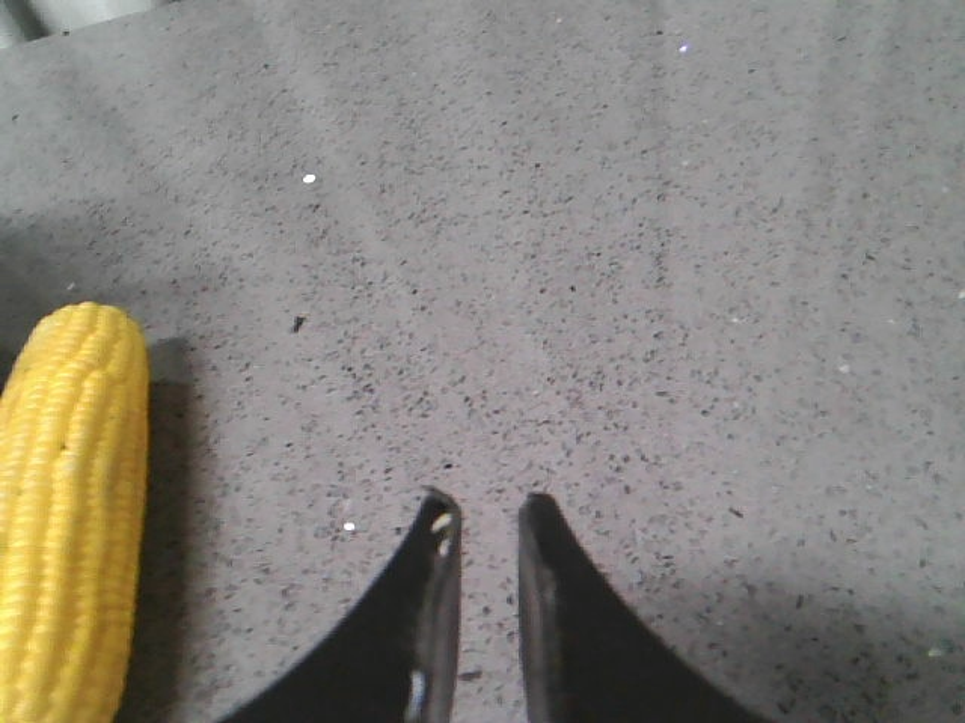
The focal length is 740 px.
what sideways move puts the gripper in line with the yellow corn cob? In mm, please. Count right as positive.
-129

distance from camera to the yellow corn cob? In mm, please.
235

